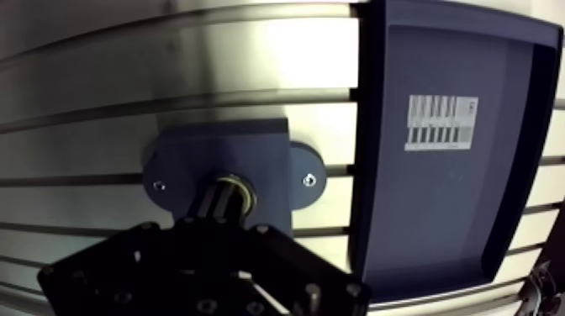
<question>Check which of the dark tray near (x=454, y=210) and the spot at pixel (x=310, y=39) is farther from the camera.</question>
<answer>The dark tray near (x=454, y=210).</answer>
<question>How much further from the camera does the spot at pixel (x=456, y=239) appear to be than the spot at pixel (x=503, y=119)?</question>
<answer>4.7 cm.</answer>
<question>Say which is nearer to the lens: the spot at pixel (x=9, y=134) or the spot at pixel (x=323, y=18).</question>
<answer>The spot at pixel (x=323, y=18).</answer>
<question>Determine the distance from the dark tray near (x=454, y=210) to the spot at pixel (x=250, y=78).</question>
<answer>17.2 cm.</answer>
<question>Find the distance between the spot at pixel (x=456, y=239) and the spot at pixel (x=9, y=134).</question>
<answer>37.1 cm.</answer>
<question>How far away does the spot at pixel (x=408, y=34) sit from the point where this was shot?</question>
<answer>15.9 cm.</answer>
